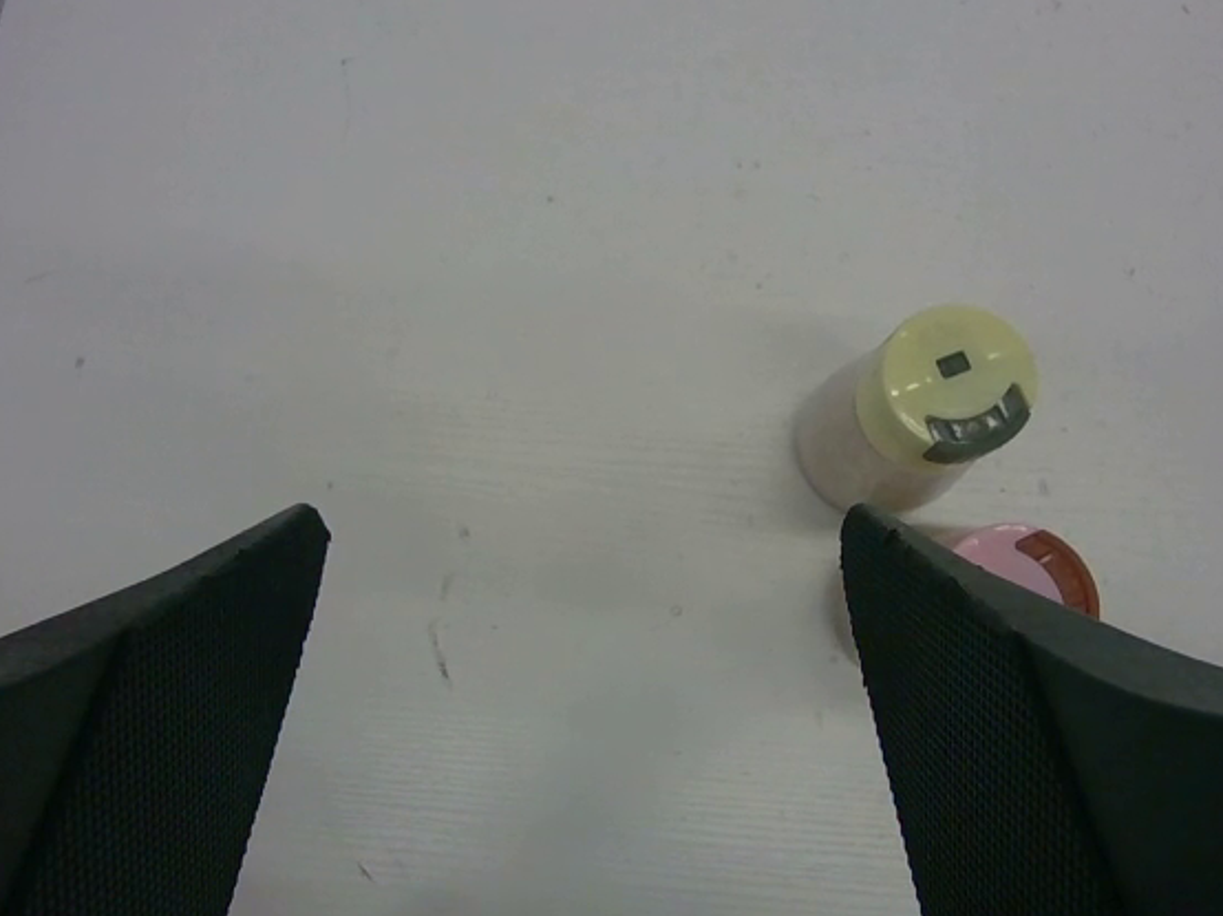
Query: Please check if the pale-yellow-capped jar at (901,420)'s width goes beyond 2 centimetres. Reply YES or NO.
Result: YES
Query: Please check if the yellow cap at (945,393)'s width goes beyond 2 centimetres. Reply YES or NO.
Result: YES
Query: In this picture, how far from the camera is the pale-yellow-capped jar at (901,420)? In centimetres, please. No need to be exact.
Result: Maybe 26 centimetres.
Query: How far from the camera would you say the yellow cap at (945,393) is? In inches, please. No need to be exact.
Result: Estimated at 10 inches.
